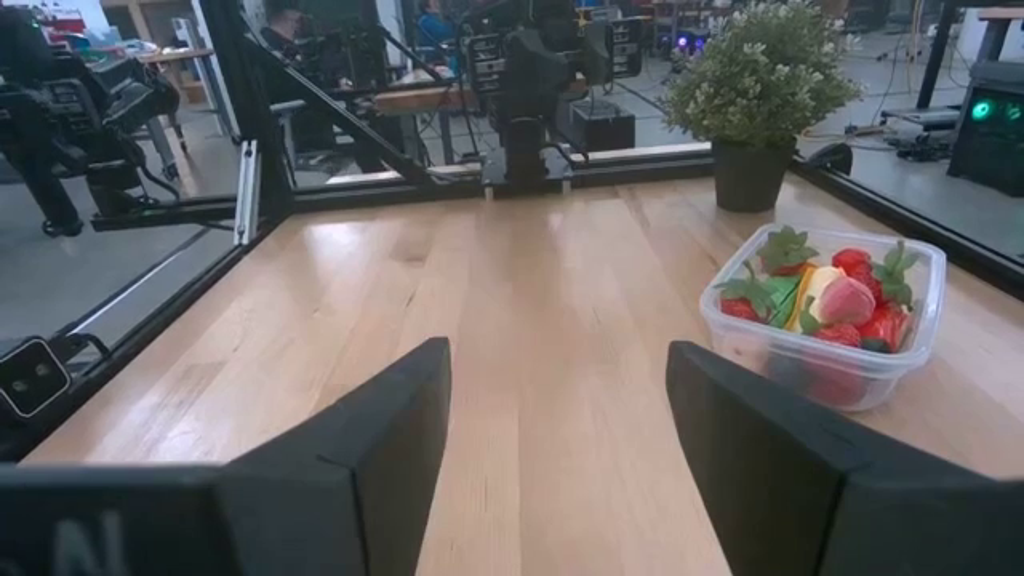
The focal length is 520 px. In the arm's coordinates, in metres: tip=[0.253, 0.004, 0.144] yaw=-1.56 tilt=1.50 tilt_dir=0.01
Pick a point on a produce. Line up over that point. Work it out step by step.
Produce: at (826, 304)
Spot straight below the gripper: below the picture
Offset right in the picture ≈ 0.189 m
Offset up in the picture ≈ 0.214 m
Picture right, in the arm's axes = (cos(yaw), sin(yaw)) = (cos(-1.56), sin(-1.56)) = (0.011, -1.000)
Picture up, in the arm's axes = (-sin(yaw), cos(yaw)) = (1.000, 0.011)
Move = offset right · picture right + offset up · picture up = 0.189 · (0.011, -1.000) + 0.214 · (1.000, 0.011) = (0.216, -0.187) m
Target = tip + move = (0.253, 0.004) + (0.216, -0.187) = (0.469, -0.183) m
Length of the move = √(0.216² + (-0.187)²) = 0.286 m
Lined up to begin with (within 0.02 m)? 0.286 ≥ 0.02, so no
